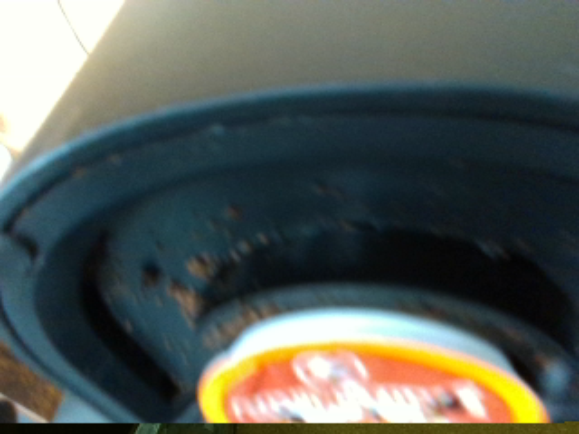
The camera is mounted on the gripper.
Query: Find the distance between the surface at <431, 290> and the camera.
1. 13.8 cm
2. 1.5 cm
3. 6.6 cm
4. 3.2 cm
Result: 3. 6.6 cm
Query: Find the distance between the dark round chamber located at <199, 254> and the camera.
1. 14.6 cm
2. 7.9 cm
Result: 2. 7.9 cm
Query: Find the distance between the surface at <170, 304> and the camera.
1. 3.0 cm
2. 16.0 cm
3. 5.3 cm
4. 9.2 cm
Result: 4. 9.2 cm
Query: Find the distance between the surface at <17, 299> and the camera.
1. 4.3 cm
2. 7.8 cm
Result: 2. 7.8 cm
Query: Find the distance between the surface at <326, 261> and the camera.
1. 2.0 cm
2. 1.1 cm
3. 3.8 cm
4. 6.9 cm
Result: 4. 6.9 cm
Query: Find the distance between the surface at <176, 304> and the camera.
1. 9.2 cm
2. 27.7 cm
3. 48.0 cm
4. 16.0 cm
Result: 1. 9.2 cm
